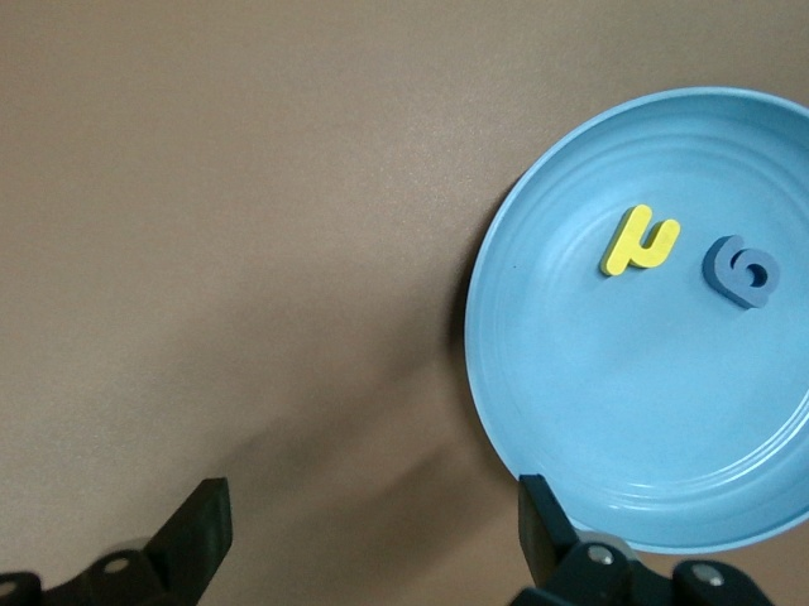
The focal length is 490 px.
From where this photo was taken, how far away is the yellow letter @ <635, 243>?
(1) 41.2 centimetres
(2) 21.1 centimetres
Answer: (2)
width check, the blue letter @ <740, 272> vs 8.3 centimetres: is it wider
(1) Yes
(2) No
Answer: (2)
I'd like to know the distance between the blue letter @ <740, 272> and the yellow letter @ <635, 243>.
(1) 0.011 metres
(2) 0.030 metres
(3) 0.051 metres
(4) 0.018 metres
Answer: (3)
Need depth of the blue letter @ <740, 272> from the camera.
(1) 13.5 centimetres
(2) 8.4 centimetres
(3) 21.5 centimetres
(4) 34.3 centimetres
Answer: (3)
